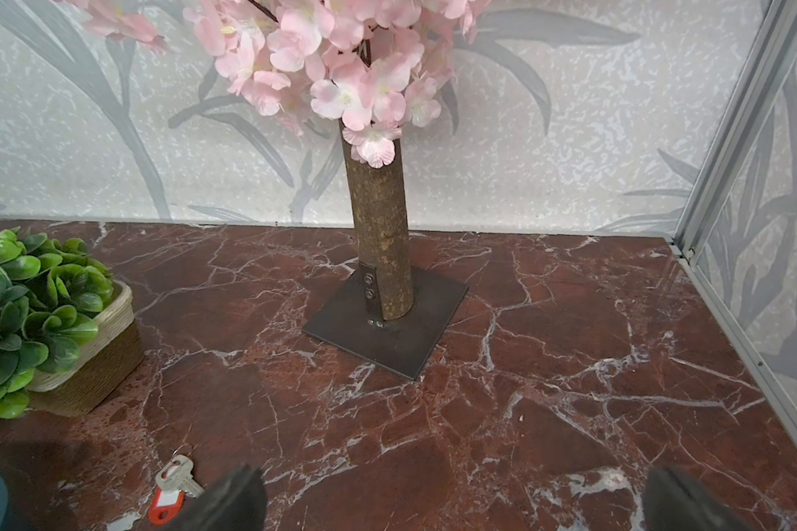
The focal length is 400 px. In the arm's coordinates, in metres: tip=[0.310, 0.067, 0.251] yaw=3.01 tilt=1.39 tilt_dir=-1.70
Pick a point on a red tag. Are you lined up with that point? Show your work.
Red tag: at (166, 503)
Going straight down, the gripper lands: below the image
Gap right in the image ≈ -0.228 m
Gap up in the image ≈ 0.093 m
Image right, in the arm's axes = (cos(yaw), sin(yaw)) = (cos(3.01), sin(3.01)) = (-0.991, 0.131)
Image up, in the arm's axes = (-sin(yaw), cos(yaw)) = (-0.131, -0.991)
Move = gap right · image right + gap up · image up = -0.228 · (-0.991, 0.131) + 0.093 · (-0.131, -0.991) = (0.214, -0.122) m
Target = tip + move = (0.310, 0.067) + (0.214, -0.122) = (0.524, -0.055) m
Length of the move = √(0.214² + (-0.122)²) = 0.246 m
Lined up (within 0.02 m)? 0.246 ≥ 0.02, so no
